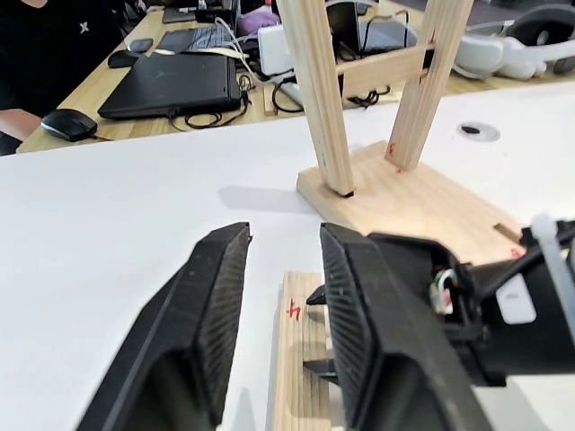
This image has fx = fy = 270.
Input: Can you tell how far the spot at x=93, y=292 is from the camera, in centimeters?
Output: The camera is 24.9 centimeters from the spot at x=93, y=292.
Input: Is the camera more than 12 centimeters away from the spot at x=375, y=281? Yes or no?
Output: no
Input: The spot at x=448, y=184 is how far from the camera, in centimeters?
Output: Looks like 29.7 centimeters.
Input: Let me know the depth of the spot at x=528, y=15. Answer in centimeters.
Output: The spot at x=528, y=15 sits about 60.6 centimeters away.
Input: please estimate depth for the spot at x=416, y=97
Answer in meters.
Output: About 0.282 meters from the camera.
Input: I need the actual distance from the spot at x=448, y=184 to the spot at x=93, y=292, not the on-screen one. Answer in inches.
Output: About 14.6 inches, straight-line.
